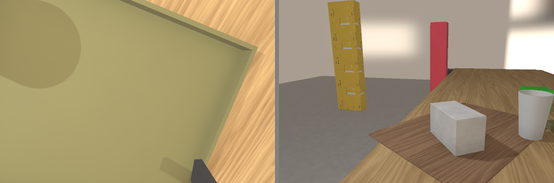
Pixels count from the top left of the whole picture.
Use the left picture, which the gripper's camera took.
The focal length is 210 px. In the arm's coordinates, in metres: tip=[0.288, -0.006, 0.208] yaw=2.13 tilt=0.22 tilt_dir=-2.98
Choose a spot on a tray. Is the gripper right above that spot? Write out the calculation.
Tray: pixel (83, 97)
Going straight down, the gripper lands at: (89, 114)
Error right in the image ≈ -0.005 m
Error up in the image ≈ 0.018 m
Image right, in the arm's axes = (cos(yaw), sin(yaw)) = (cos(2.13), sin(2.13)) = (-0.531, 0.848)
Image up, in the arm's axes = (-sin(yaw), cos(yaw)) = (-0.848, -0.531)
Move = error right × image right + error up × image up = -0.005 × (-0.531, 0.848) + 0.018 × (-0.848, -0.531) = (-0.013, -0.014) m
New position = tip + move = (0.288, -0.006) + (-0.013, -0.014) = (0.275, -0.020) m
Length of the move = √((-0.013)² + (-0.014)²) = 0.019 m
Lined up (within 0.02 m)? 0.019 < 0.02, so yes
